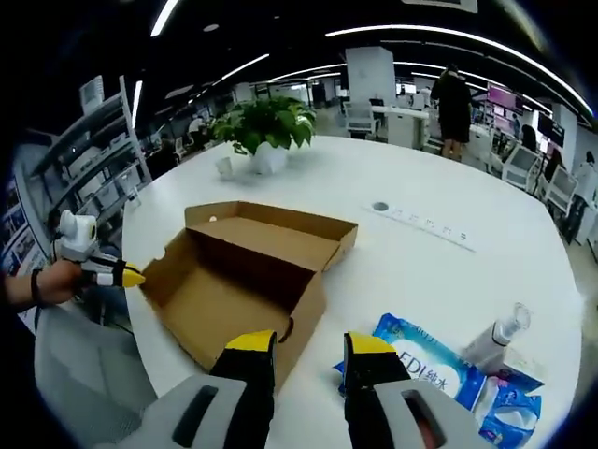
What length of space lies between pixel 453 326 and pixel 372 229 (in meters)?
0.251

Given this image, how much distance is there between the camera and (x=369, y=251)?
0.353 meters

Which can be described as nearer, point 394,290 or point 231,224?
point 394,290

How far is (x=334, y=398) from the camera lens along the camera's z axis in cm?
17.9

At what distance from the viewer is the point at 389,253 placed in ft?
1.126

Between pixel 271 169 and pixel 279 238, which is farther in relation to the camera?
pixel 271 169

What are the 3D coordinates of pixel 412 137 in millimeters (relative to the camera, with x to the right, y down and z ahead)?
(1565, -1539, 2381)

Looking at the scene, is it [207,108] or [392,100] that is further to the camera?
[207,108]

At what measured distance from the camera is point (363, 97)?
4.197 m

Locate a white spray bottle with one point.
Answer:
(503, 332)

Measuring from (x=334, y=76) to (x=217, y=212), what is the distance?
238.78 inches

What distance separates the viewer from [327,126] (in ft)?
13.415

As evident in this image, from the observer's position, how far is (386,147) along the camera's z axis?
83.4 cm

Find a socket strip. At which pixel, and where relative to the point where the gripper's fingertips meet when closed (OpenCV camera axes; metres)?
[425,227], offset (0.245, -0.081, 0.251)

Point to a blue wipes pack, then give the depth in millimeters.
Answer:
(434, 360), 164 millimeters

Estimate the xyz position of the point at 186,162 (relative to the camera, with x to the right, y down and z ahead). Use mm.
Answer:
(-988, -629, 1300)

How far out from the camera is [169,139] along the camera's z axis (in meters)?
4.178

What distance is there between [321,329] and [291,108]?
2.101 ft

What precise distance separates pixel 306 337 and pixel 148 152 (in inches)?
255.13

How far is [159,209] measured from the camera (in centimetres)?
67.6
